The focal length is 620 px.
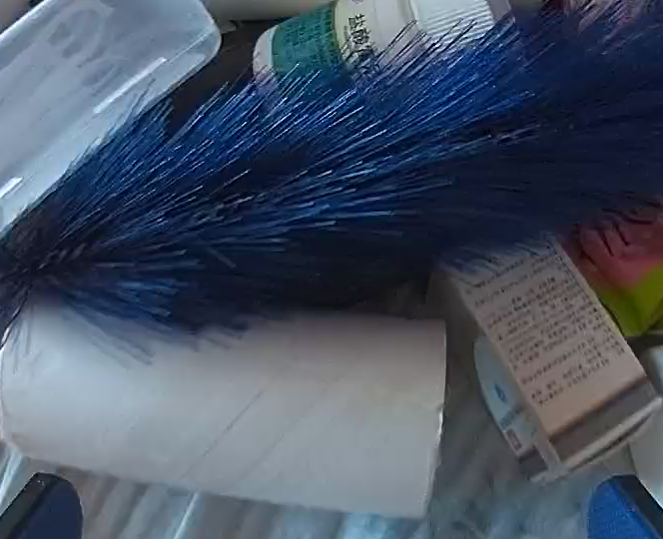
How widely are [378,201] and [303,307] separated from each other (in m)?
0.031

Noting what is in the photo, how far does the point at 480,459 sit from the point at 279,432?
2.24 inches

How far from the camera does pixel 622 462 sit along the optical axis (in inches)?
5.59

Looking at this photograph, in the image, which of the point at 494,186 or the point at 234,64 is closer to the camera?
the point at 494,186

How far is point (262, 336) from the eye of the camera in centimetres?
12.5

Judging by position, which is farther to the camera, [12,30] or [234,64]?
[234,64]

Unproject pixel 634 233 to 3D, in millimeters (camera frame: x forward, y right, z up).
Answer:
(135, 73, 9)

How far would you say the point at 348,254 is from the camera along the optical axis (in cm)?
11.9

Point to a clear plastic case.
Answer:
(29, 106)

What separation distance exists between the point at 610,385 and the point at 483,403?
0.035 meters

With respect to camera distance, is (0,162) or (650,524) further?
(0,162)

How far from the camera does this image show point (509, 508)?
141mm

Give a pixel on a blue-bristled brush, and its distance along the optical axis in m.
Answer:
(446, 157), 0.108 m

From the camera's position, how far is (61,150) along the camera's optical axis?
11.4cm

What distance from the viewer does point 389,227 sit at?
0.115 m

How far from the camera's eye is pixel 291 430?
120mm

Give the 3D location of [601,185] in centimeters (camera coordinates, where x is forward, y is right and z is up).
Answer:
(11.6, 5.5, 1.8)

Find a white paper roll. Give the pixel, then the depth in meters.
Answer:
[227, 397], 0.122 meters

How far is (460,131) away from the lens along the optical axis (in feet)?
0.351

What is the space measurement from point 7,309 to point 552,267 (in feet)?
0.412
